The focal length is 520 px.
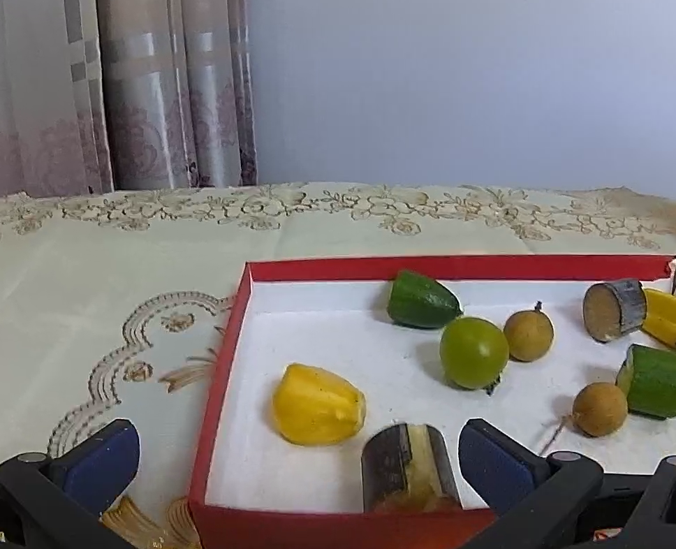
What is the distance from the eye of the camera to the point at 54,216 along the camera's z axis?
50.0 centimetres

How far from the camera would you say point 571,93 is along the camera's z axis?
954mm

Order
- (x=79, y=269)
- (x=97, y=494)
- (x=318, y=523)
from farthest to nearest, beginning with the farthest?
(x=79, y=269) → (x=318, y=523) → (x=97, y=494)

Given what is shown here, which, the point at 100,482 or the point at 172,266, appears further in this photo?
the point at 172,266

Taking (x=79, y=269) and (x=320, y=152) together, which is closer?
(x=79, y=269)

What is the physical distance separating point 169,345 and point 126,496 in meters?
0.12

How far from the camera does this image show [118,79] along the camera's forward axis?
764 mm

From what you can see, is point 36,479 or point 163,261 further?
point 163,261

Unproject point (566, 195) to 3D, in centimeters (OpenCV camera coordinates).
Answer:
(26.1, -9.1, 55.3)

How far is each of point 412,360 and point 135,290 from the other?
0.20 metres

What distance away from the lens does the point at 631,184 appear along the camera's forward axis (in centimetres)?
97.7

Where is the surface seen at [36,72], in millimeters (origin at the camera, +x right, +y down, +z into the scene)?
(-449, -314, 654)

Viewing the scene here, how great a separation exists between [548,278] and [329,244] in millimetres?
172

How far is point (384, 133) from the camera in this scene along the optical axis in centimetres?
115.4

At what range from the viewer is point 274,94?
121.1 centimetres

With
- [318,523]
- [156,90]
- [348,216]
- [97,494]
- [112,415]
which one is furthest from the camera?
[156,90]

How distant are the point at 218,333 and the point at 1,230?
0.32 m

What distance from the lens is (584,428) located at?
0.22m

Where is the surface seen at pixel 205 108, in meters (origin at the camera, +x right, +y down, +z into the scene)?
(-0.264, -0.340, 1.003)

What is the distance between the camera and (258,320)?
318 mm

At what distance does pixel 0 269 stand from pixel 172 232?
15.9 cm

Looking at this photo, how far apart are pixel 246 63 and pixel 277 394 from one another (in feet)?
3.72

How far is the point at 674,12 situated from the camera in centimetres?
76.4
